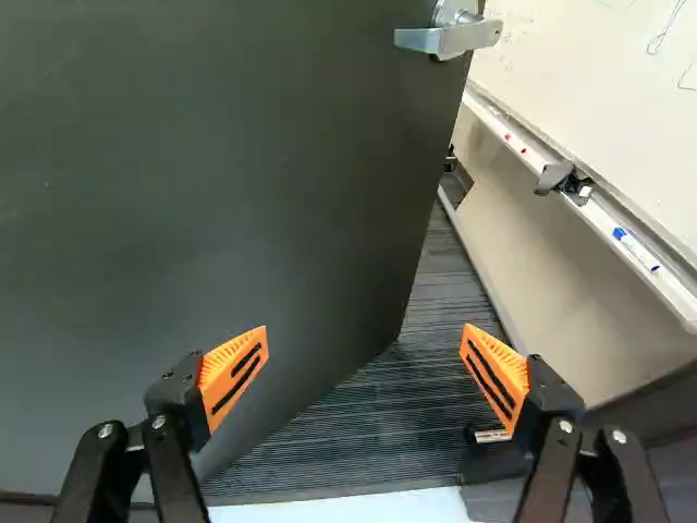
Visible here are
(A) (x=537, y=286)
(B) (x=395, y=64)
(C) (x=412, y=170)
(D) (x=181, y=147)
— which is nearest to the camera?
(D) (x=181, y=147)

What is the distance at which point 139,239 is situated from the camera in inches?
11.45

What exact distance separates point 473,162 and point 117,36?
1941 millimetres

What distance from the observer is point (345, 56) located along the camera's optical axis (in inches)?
11.76

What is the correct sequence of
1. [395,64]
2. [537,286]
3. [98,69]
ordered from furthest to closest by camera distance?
1. [537,286]
2. [395,64]
3. [98,69]

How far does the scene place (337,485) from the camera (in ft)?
2.657

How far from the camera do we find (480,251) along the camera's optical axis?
1379 millimetres

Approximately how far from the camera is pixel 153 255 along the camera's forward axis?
30.9 centimetres

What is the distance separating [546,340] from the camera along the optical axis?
0.971 m

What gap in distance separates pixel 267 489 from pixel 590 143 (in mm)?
1366

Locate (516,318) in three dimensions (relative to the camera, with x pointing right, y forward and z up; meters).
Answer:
(0.695, 1.121, -0.194)

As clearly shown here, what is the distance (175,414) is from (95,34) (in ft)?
0.915

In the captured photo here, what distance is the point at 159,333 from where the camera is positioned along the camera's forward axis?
1.254 feet

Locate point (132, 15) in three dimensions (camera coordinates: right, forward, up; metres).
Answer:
(-0.172, 0.189, 0.198)

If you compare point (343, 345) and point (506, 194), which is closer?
point (343, 345)

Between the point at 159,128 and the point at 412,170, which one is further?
the point at 412,170

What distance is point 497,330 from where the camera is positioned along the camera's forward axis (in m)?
1.163

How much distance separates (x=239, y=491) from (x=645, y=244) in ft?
4.166

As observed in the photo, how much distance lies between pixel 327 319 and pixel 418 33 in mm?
557

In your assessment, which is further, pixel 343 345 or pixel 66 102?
pixel 343 345

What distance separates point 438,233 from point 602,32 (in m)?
1.047

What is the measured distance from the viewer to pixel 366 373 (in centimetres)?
104.1

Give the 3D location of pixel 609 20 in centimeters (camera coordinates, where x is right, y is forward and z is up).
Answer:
(60.3, 57.8, 60.7)
